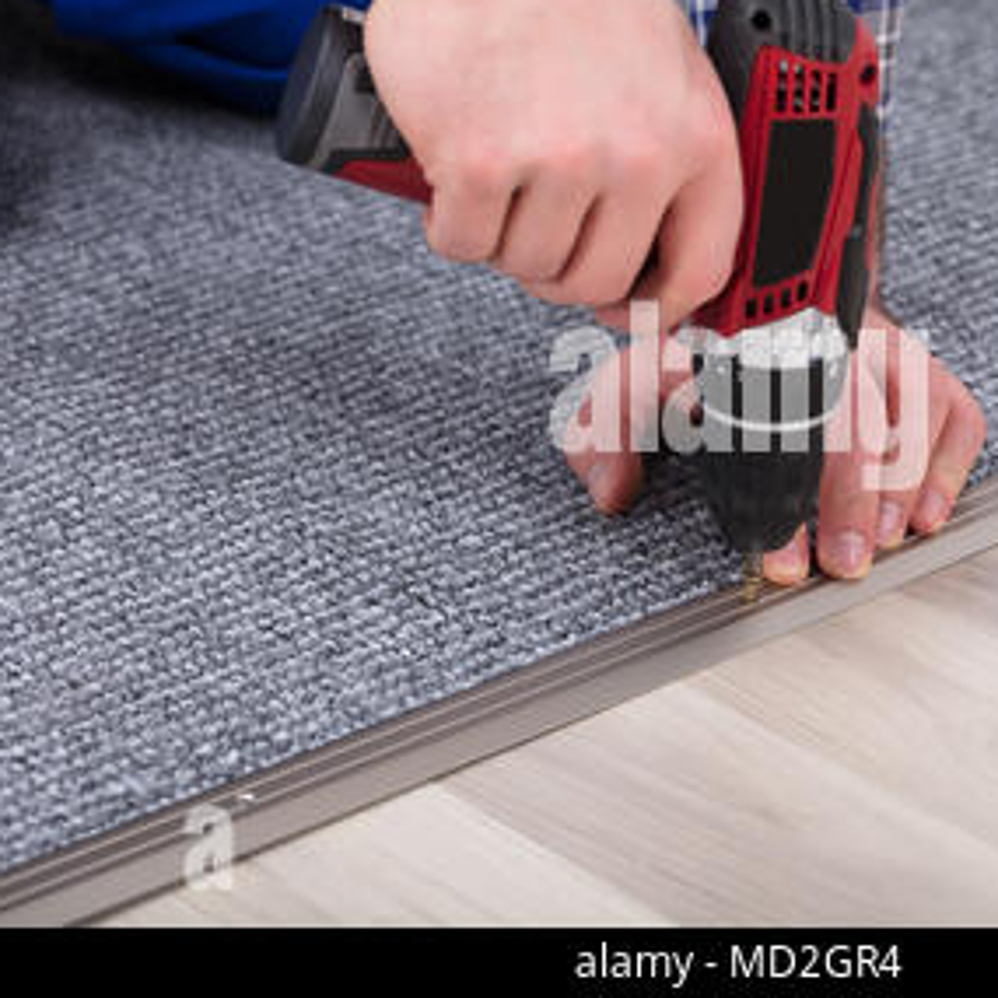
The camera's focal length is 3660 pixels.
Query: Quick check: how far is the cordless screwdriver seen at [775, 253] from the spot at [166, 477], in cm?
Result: roughly 21.4 cm
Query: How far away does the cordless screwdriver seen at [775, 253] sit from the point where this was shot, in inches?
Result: roughly 39.6 in
